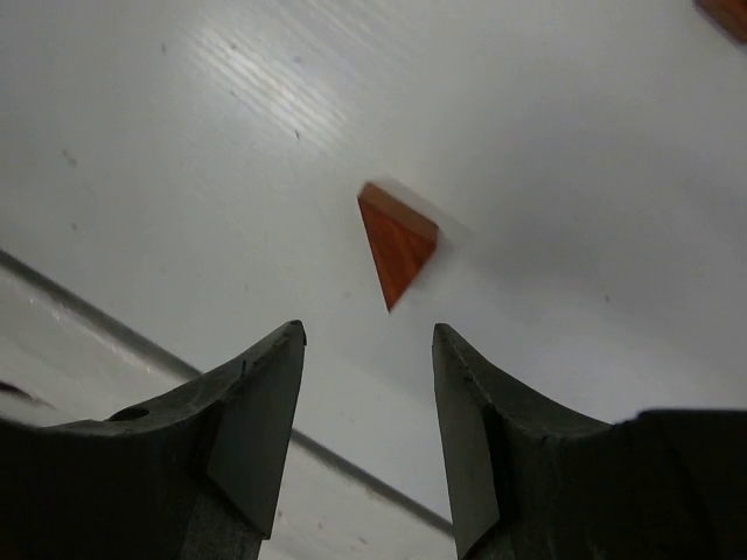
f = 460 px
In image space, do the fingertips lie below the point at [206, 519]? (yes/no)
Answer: No
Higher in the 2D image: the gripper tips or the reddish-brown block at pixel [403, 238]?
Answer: The reddish-brown block at pixel [403, 238]
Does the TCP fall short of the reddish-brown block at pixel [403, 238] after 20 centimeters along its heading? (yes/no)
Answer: No
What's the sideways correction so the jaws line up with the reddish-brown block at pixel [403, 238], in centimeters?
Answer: right by 1.4
